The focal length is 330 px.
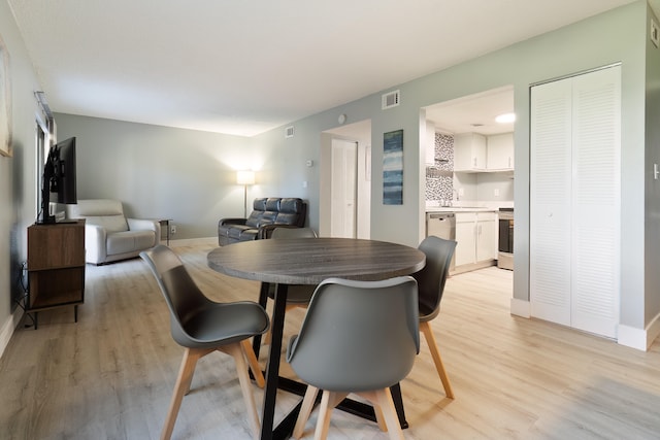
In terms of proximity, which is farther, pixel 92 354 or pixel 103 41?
pixel 103 41

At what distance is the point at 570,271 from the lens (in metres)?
2.54

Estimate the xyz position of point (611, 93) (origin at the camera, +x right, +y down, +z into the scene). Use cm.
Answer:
(198, -89, 231)

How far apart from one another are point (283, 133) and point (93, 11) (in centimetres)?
387

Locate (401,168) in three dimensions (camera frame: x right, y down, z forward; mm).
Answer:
(844, -607, 3865)

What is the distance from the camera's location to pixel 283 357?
6.73 feet

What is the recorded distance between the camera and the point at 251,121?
229 inches

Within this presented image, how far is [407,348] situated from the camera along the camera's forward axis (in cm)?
101

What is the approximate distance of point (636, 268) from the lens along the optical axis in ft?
7.30

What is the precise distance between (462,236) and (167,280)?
12.9 ft

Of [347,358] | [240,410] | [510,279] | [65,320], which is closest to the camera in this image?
[347,358]

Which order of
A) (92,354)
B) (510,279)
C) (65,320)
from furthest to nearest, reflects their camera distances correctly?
(510,279) > (65,320) > (92,354)

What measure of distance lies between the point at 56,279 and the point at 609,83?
15.2ft

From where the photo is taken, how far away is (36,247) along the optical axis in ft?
8.09

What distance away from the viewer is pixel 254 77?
3.71 meters

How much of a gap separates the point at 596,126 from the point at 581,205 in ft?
1.90

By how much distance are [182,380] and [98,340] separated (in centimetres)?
146

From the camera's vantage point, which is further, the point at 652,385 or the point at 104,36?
the point at 104,36

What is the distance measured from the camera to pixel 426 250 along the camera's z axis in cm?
183

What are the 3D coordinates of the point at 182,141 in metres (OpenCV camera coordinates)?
(-2.94, -1.56, 6.52)

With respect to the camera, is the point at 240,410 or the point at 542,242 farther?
the point at 542,242

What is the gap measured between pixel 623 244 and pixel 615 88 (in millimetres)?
1094

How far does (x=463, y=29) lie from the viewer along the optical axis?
2604 mm
